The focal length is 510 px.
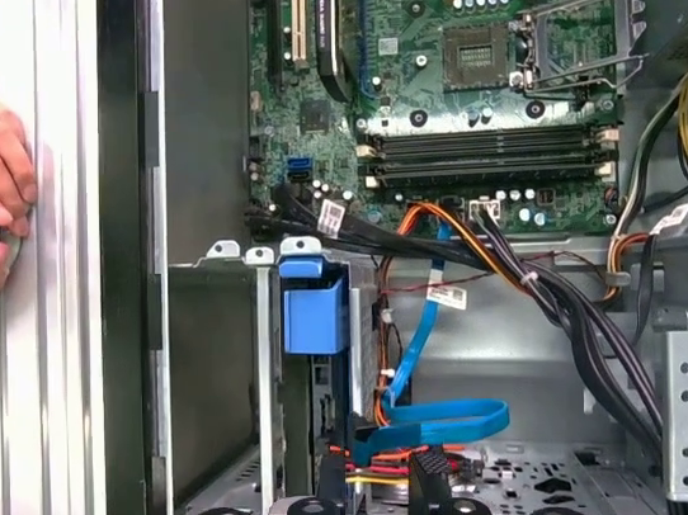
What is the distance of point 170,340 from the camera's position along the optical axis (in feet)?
0.824

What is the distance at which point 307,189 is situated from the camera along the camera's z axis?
34.1 cm

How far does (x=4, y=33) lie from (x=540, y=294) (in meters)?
0.478

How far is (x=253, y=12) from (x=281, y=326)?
0.265 metres

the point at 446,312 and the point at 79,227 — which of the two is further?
the point at 79,227

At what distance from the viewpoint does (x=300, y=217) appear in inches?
11.56

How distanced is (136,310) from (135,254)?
2.3 cm

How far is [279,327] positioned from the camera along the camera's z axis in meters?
0.218

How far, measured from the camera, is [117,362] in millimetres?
205

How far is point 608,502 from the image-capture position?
245 mm

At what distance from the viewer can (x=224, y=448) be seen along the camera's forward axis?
299mm

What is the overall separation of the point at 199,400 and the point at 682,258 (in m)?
0.256

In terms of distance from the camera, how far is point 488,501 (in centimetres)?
26.8

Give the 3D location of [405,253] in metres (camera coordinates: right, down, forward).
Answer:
(0.035, -0.002, 0.285)

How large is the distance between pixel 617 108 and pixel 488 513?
0.298m

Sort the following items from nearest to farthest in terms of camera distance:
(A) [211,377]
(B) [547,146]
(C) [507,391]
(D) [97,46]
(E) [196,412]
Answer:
1. (D) [97,46]
2. (E) [196,412]
3. (A) [211,377]
4. (B) [547,146]
5. (C) [507,391]

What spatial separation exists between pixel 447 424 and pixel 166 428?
0.379ft

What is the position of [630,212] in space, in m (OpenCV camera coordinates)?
(0.175, -0.028, 0.307)

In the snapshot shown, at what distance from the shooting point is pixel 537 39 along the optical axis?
324 mm

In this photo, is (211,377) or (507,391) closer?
(211,377)

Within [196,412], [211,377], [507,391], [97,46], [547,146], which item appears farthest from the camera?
[507,391]

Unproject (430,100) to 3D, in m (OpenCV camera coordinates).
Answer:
(0.059, -0.105, 0.343)
